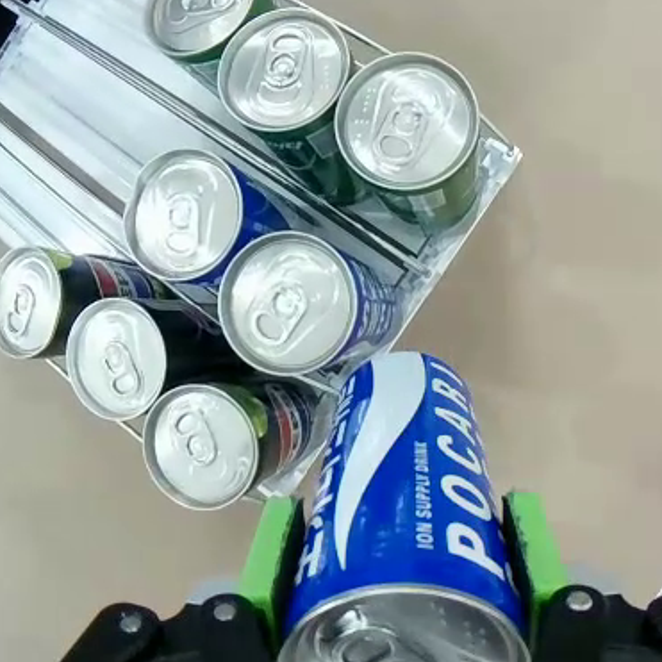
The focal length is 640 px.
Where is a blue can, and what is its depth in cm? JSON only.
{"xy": [405, 623], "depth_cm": 10.8}
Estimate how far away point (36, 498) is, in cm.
39.9
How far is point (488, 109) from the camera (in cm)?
35.9
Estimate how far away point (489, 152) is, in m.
0.354
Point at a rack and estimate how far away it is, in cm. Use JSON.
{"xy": [75, 106], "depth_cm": 38.6}
